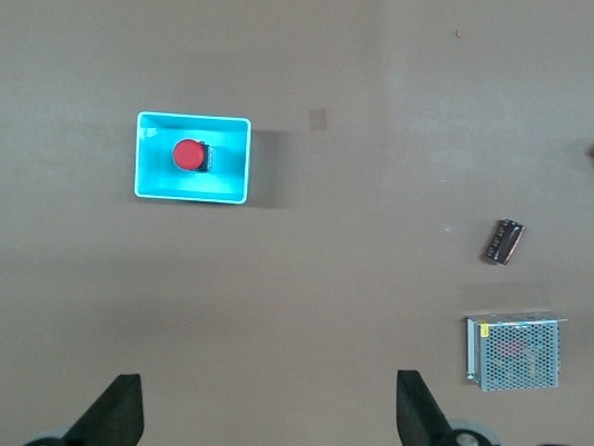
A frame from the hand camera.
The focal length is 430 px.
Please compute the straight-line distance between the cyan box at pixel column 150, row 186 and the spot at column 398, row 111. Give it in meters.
That's roughly 0.36 meters.
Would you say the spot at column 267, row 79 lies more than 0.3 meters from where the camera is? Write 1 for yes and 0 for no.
1
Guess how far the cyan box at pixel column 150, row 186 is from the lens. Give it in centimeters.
Its depth is about 59 centimeters.
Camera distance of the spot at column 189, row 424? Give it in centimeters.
It's about 65 centimeters away.
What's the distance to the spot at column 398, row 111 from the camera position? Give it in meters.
I'd estimate 0.61 meters.
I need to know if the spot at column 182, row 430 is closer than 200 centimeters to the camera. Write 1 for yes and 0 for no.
1
